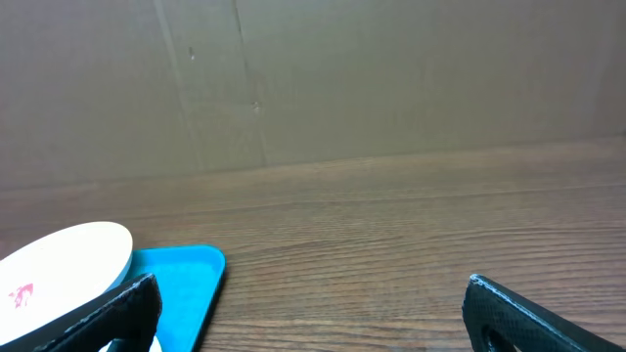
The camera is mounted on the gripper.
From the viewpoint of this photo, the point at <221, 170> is 0.671 metres away.
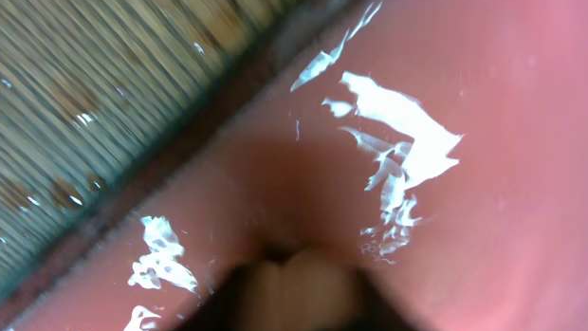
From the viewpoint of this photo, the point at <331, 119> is 0.085 metres away.
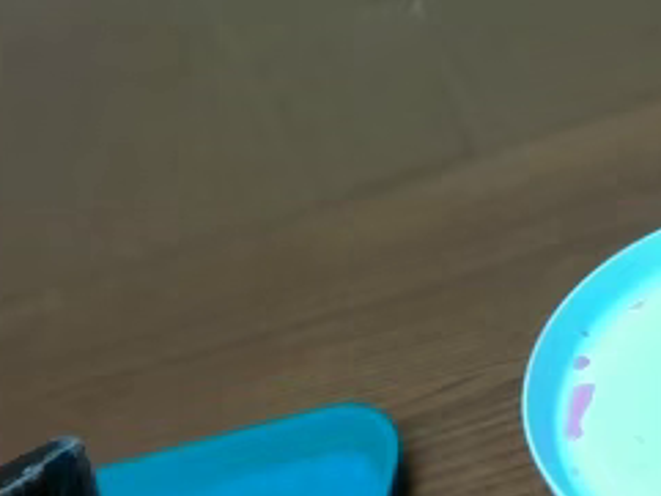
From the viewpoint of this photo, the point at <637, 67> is 0.580 metres away.
